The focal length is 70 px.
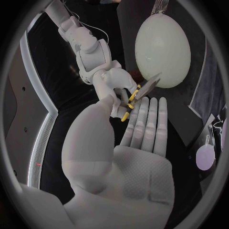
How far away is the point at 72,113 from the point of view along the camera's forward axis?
3.419 feet

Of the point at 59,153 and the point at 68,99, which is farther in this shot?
the point at 68,99

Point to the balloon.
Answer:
(163, 49)

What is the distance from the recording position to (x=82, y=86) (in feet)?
3.80

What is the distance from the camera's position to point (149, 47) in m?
0.10

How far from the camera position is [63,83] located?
97.7 cm

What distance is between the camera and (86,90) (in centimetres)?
123.0

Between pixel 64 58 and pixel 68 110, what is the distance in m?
0.82

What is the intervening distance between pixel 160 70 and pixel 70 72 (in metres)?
1.35

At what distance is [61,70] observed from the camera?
844mm

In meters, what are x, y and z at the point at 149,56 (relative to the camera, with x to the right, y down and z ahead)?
(0.074, -0.102, 0.108)

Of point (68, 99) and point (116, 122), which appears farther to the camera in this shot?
point (68, 99)

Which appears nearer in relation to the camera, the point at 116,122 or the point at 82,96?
the point at 116,122

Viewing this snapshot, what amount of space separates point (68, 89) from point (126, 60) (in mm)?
1182

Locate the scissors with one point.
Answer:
(135, 97)

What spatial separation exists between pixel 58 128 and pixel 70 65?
0.95m

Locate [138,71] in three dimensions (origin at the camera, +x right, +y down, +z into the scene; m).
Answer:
(0.147, -0.220, 0.363)

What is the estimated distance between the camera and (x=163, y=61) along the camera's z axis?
93 millimetres

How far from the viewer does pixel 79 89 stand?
3.768 feet
